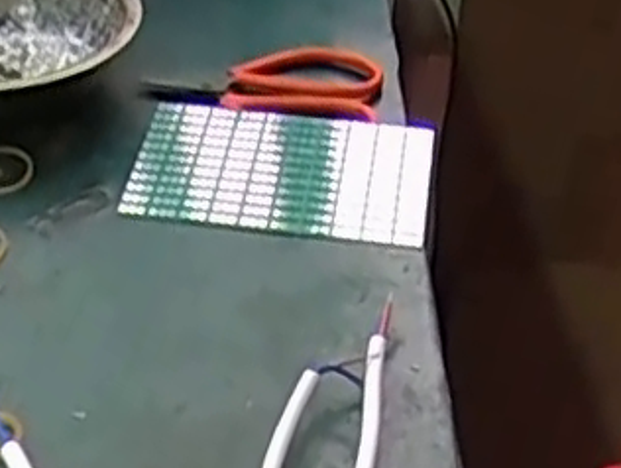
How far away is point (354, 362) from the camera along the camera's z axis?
1.298 feet

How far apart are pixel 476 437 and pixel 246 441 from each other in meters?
0.65

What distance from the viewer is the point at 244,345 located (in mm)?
414

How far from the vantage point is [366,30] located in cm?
58.9

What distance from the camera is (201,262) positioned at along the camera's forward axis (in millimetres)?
454

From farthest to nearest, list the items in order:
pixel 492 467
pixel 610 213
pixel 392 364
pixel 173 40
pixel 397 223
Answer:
pixel 492 467 → pixel 610 213 → pixel 173 40 → pixel 397 223 → pixel 392 364

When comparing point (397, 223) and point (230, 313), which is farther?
point (397, 223)

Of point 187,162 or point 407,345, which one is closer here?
point 407,345

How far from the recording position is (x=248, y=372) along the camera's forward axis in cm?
40.4

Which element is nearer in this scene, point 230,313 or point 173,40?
point 230,313

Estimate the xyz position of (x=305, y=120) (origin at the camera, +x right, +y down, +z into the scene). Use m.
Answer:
(-0.002, -0.051, 0.507)

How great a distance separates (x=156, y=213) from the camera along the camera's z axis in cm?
47.5

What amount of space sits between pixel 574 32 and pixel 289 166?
45.4 centimetres

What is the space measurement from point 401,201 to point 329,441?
0.13m

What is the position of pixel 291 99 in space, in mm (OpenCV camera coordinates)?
(-9, -62, 522)

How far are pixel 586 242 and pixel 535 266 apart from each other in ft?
0.16

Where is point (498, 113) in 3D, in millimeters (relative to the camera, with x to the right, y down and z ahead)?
(146, -94, 873)

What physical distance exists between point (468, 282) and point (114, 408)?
1.973ft

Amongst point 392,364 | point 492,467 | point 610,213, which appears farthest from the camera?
point 492,467

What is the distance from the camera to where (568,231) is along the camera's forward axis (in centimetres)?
91.5

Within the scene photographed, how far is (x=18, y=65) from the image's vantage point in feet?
1.71

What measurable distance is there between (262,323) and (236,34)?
250 millimetres

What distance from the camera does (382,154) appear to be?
0.49 metres
